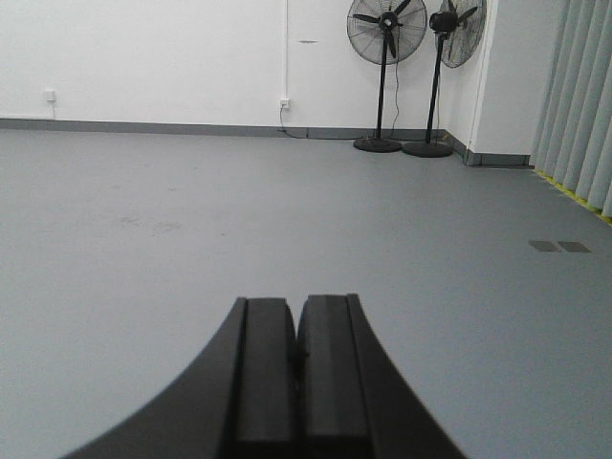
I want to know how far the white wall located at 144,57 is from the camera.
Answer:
roughly 3925 mm
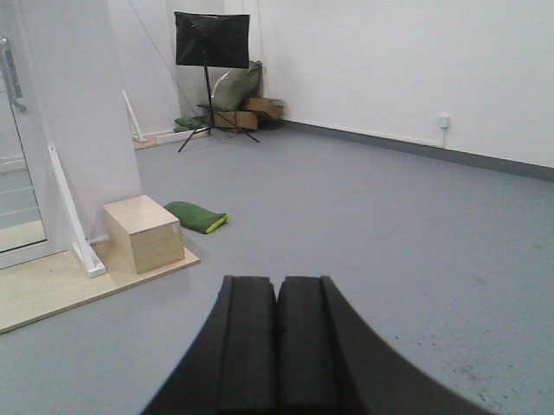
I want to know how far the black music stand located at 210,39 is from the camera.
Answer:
roughly 4289 mm
